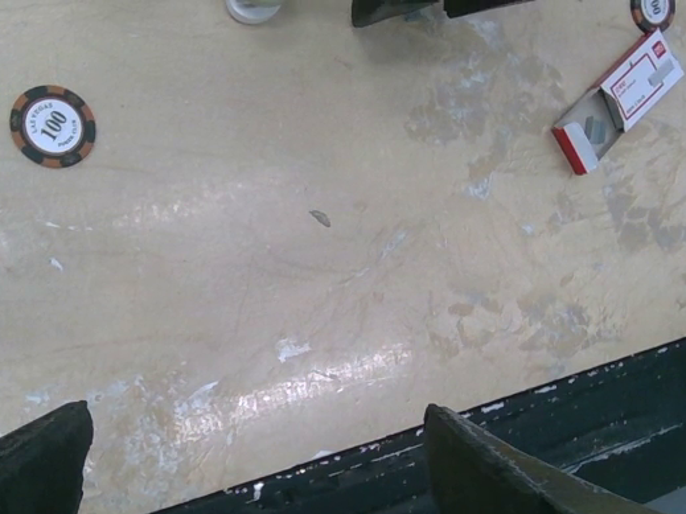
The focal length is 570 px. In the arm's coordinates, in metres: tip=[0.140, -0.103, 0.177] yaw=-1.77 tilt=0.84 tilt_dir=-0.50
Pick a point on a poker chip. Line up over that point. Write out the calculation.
Poker chip: pixel (50, 112)
Going straight down, the gripper lands at: (172, 349)
Error right in the image ≈ -0.059 m
Error up in the image ≈ 0.120 m
Image right, in the arm's axes = (cos(yaw), sin(yaw)) = (cos(-1.77), sin(-1.77)) = (-0.198, -0.980)
Image up, in the arm's axes = (-sin(yaw), cos(yaw)) = (0.980, -0.198)
Move = error right × image right + error up × image up = -0.059 × (-0.198, -0.980) + 0.120 × (0.980, -0.198) = (0.129, 0.034) m
Target = tip + move = (0.140, -0.103) + (0.129, 0.034) = (0.269, -0.069) m
Length of the move = √(0.129² + 0.034²) = 0.133 m
Lined up before moving (within 0.02 m)? 0.133 ≥ 0.02, so no
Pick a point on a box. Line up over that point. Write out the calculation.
Box: pixel (635, 85)
Going straight down, the gripper lands at: (172, 349)
Error right in the image ≈ 0.314 m
Error up in the image ≈ 0.175 m
Image right, in the arm's axes = (cos(yaw), sin(yaw)) = (cos(-1.77), sin(-1.77)) = (-0.198, -0.980)
Image up, in the arm's axes = (-sin(yaw), cos(yaw)) = (0.980, -0.198)
Move = error right × image right + error up × image up = 0.314 × (-0.198, -0.980) + 0.175 × (0.980, -0.198) = (0.109, -0.342) m
Target = tip + move = (0.140, -0.103) + (0.109, -0.342) = (0.249, -0.445) m
Length of the move = √(0.109² + (-0.342)²) = 0.359 m
Lined up before moving (within 0.02 m)? 0.359 ≥ 0.02, so no
